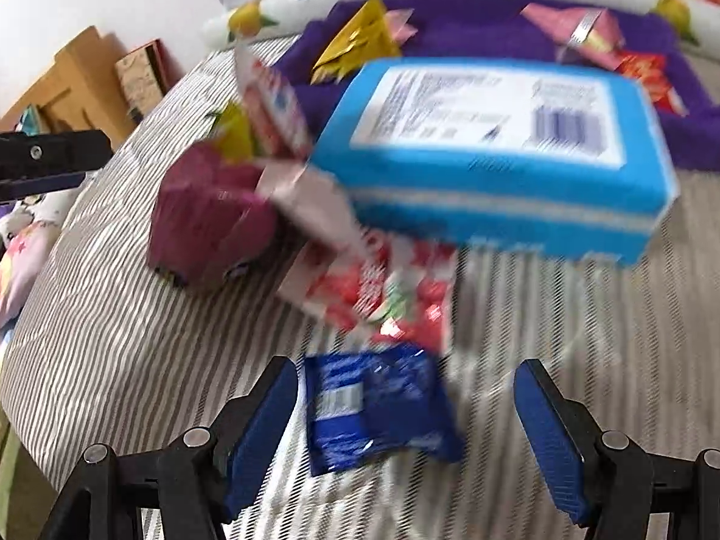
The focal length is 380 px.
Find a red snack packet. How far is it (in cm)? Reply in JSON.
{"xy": [397, 295], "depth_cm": 15.2}
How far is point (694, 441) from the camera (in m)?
0.11
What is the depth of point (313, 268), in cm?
16.3
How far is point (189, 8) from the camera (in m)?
0.51
